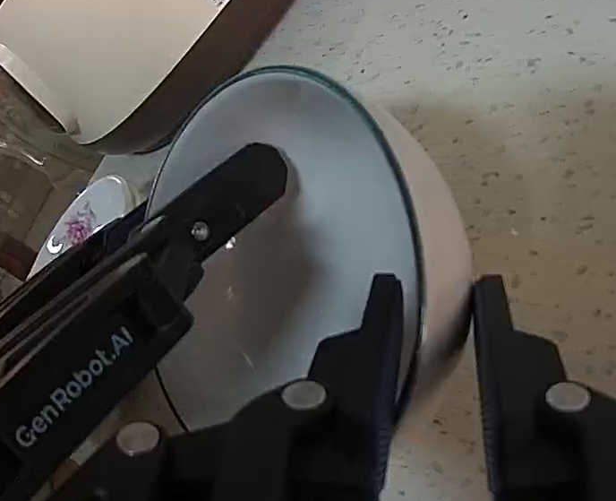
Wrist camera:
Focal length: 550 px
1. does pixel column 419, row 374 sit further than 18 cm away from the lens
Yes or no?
No.
